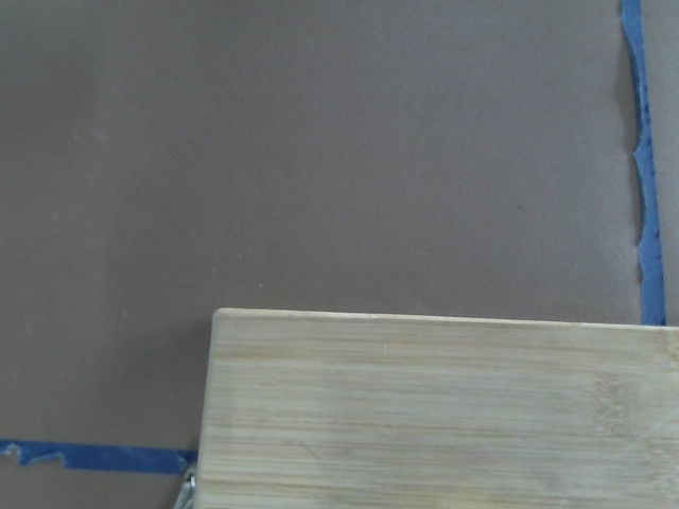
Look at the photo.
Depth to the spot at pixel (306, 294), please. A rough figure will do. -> 220 millimetres
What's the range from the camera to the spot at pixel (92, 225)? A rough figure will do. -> 228 millimetres
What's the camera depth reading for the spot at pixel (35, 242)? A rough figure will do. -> 227 millimetres
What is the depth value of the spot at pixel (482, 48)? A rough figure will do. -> 242 millimetres
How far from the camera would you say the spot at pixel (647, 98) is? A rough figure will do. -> 235 millimetres
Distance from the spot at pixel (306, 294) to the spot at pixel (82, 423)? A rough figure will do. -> 111 millimetres
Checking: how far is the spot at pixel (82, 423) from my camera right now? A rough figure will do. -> 211 millimetres
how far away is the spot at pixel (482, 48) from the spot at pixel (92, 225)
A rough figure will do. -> 205 millimetres
